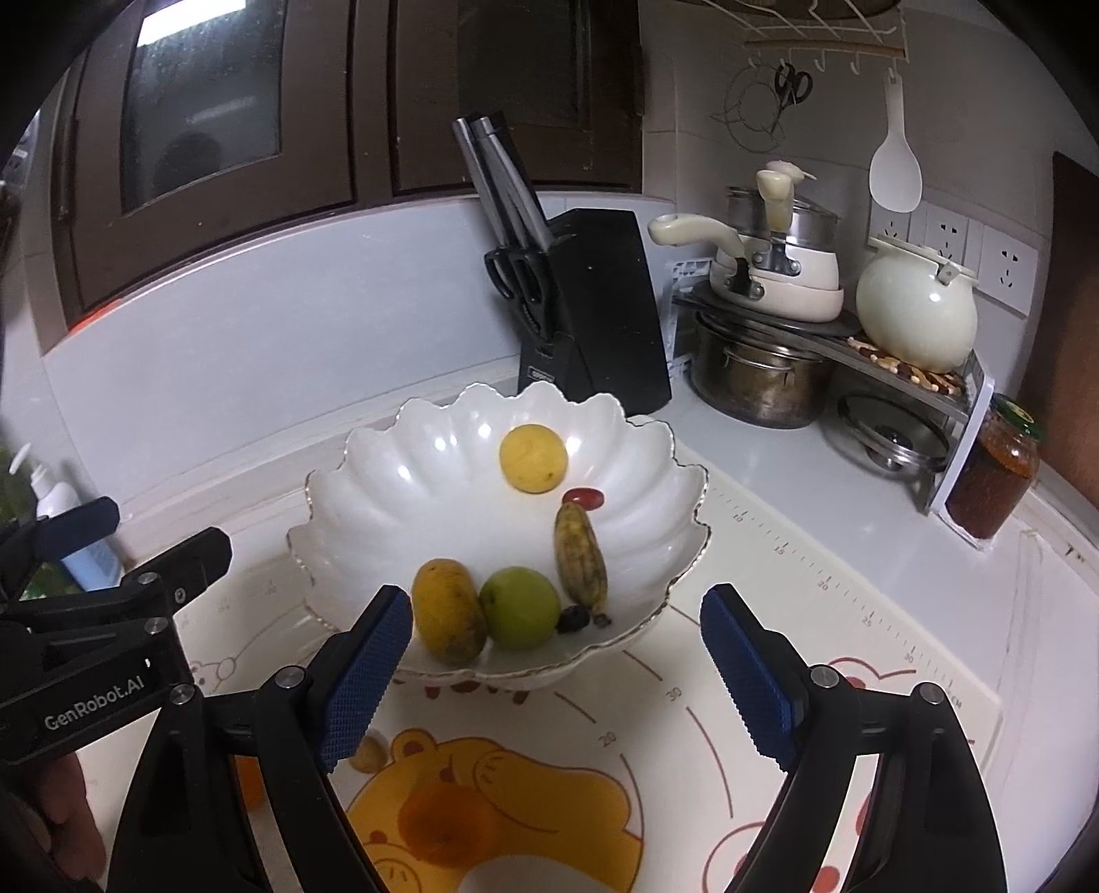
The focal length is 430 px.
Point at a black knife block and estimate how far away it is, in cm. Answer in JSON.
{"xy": [608, 345], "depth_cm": 39.2}
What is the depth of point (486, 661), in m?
0.216
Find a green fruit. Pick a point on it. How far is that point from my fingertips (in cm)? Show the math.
Where the fingertips would meet: at (558, 589), depth ≈ 12.9 cm
Green fruit: at (520, 602), depth ≈ 22.4 cm
Ahead = object depth − fingertip depth = 22.4 − 12.9 = 9.5 cm
Right of the fingertips ≈ -2.0 cm
Down from the fingertips ≈ 3.5 cm
Total distance = √(ahead² + right² + down²) = √(9.5² + (-2.0)² + 3.5²) = 10.3 cm
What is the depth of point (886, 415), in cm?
40.4
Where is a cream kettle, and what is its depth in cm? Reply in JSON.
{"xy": [894, 292], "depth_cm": 30.4}
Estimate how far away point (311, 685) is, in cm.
6.8
